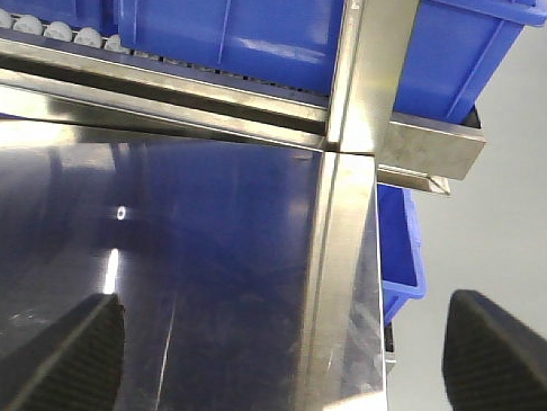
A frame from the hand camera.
**From the camera, how far is the surface at (184, 377) in m? Just the number.**
0.422

**Where along the depth axis is the surface at (467, 45), counting from the camera in m? Just the number.**
0.627

**Need the closer of the surface at (51, 222) and the surface at (239, 344) to the camera.**
surface at (239, 344)

**What's the depth to the surface at (181, 39) in m? Just the number.**
0.662

**distance camera the surface at (254, 356)
I need it in m. Just the number.**
0.437

**Q: distance between the surface at (211, 294) and the surface at (254, 356) in m? Just the number.**
0.068

**What's the z-distance of the surface at (211, 294) from the camera in m? Just the number.**
0.475

